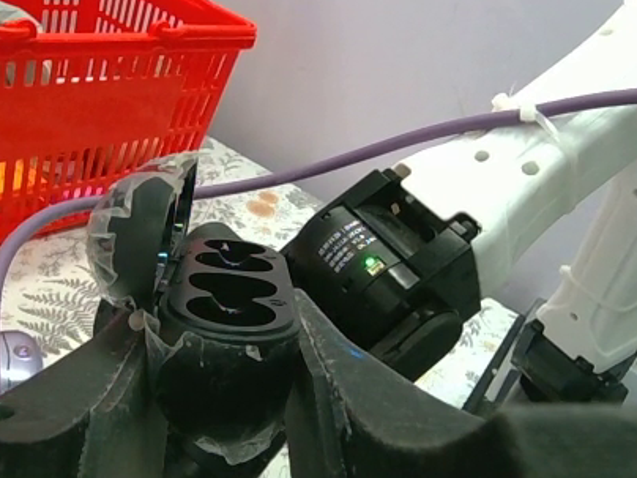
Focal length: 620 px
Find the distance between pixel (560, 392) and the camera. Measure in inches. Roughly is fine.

Depth: 21 in.

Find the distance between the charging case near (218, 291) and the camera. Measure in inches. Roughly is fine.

Depth: 4 in.

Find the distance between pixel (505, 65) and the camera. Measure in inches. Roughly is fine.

Depth: 31 in.

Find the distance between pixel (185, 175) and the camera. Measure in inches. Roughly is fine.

Depth: 4 in.

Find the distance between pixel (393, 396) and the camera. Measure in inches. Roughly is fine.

Depth: 3 in.

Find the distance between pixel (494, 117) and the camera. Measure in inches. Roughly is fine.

Depth: 12 in.

